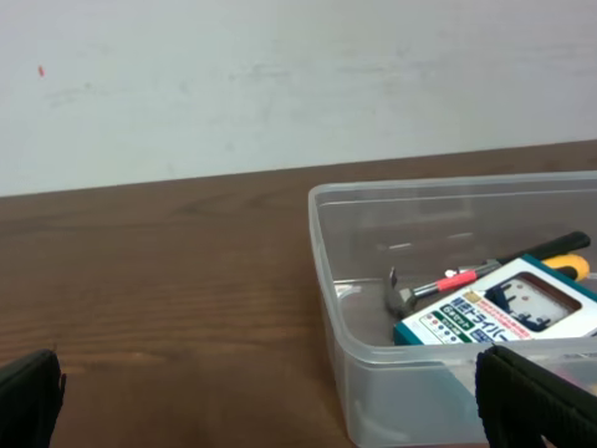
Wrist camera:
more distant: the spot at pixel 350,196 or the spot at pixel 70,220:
The spot at pixel 70,220
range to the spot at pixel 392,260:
382 mm
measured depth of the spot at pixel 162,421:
267 mm
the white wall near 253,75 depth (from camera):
552 mm
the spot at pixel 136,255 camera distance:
435 mm
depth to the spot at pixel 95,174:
576 mm
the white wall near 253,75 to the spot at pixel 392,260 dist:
329 mm
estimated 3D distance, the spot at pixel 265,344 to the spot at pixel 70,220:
334 mm
